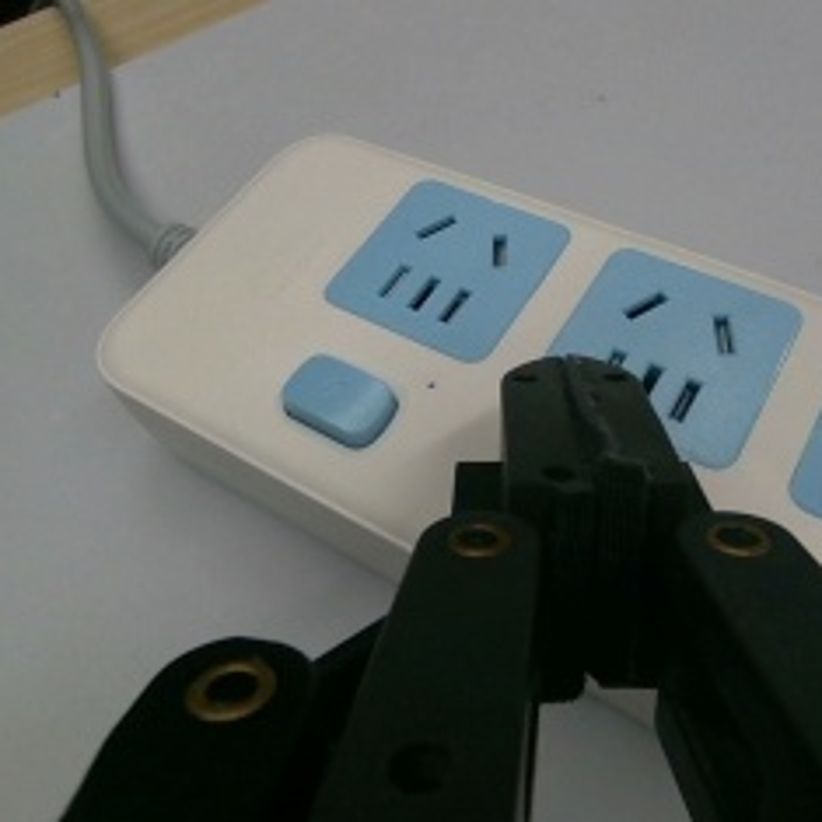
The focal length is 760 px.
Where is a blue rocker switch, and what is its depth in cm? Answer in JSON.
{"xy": [341, 400], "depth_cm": 12.0}
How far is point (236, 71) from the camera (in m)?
0.222
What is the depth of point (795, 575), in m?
0.068
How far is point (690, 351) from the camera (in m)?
0.120
